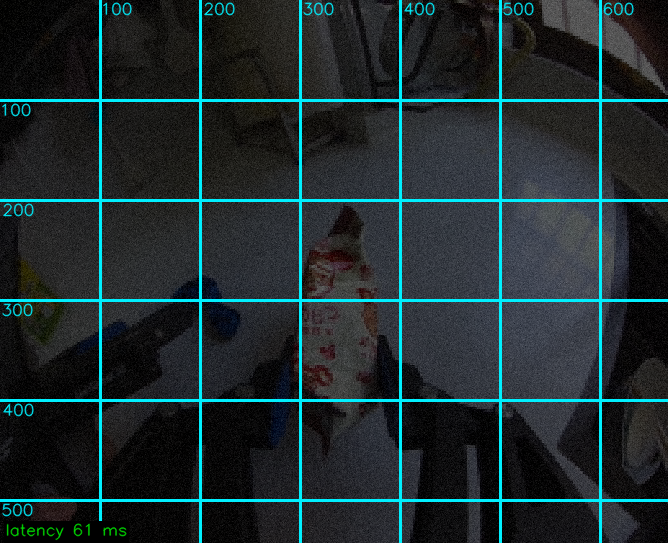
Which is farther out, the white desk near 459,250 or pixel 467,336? white desk near 459,250
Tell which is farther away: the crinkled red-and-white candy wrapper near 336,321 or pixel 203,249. pixel 203,249
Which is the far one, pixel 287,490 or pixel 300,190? pixel 300,190
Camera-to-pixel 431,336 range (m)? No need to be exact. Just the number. 0.15
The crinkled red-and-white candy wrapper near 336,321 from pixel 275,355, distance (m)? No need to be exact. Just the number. 0.08
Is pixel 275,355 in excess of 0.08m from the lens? yes
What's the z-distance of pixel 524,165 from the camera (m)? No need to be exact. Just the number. 0.23
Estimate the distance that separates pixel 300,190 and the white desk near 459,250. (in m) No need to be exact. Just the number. 0.17
